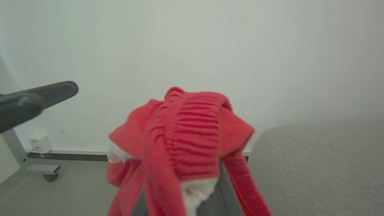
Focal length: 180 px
open gripper how much for the wall socket at x=41, y=143? Tell me briefly.
10.2 cm or so.
